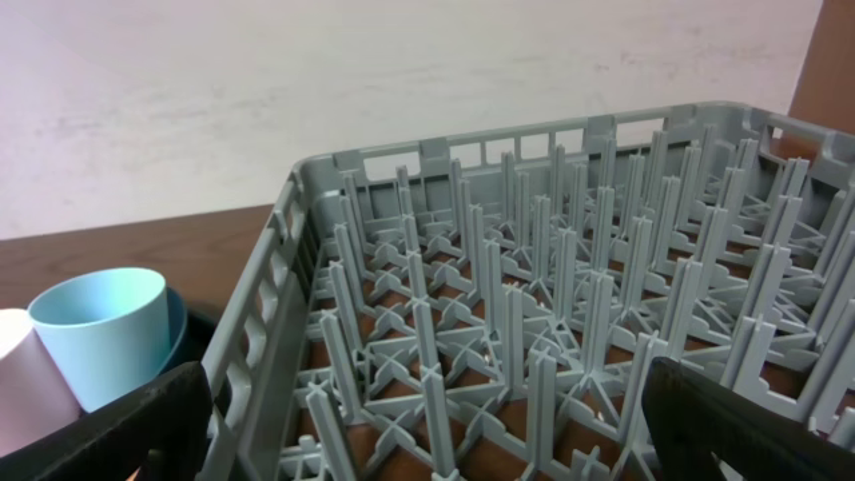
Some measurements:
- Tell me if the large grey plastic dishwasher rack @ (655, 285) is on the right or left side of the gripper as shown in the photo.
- right
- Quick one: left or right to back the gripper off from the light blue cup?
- right
